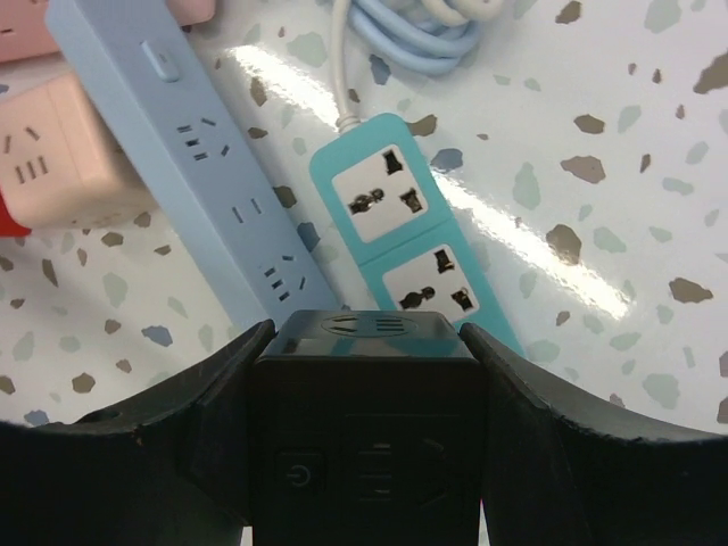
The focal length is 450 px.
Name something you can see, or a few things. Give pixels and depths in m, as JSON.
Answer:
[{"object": "teal power strip", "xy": [404, 228], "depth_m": 0.199}, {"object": "pink strip", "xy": [51, 165], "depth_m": 0.193}, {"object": "black plug", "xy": [364, 437], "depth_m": 0.103}, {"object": "pale blue power strip", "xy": [195, 149], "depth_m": 0.187}]

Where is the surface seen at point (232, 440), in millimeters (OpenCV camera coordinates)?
(-31, 36, 100)

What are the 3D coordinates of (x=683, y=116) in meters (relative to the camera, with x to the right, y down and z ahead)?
(0.143, -0.076, 0.204)

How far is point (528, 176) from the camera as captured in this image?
0.218 meters

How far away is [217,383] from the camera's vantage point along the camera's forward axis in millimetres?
93

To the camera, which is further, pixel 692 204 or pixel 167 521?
pixel 692 204

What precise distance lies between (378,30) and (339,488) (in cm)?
18.7

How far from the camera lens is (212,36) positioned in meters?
0.234

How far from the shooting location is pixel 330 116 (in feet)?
0.753

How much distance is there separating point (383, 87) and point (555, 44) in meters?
0.083

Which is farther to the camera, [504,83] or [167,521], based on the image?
[504,83]

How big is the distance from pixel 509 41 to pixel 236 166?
14.2 centimetres

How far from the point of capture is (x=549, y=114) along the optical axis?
213 mm

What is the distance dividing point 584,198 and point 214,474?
0.200 metres

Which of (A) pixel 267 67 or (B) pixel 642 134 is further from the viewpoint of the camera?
(A) pixel 267 67

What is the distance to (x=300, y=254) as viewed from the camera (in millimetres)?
218

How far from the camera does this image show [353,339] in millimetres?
122

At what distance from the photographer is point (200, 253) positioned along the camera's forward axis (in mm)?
193
